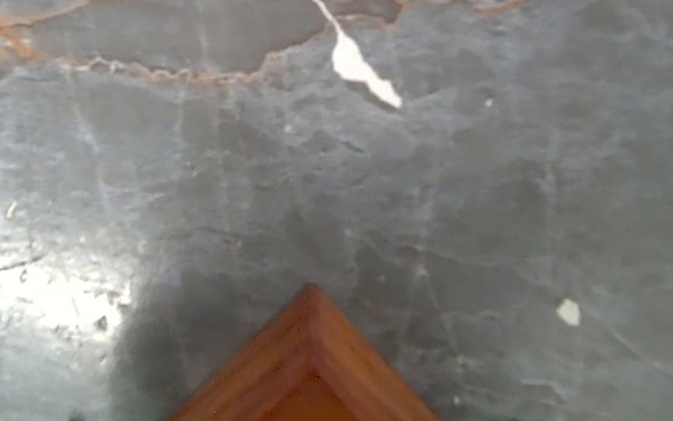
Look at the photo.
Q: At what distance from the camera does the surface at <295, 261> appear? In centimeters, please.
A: 10.7 centimeters.
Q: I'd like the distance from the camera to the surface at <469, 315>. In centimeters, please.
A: The depth is 11.1 centimeters.
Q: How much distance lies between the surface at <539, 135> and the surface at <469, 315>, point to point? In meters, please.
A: My estimate is 0.033 meters.
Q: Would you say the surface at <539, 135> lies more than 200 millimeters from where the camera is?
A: No.
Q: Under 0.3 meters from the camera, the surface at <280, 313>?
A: Yes.
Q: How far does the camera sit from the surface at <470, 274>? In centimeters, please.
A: Depth: 10.9 centimeters.
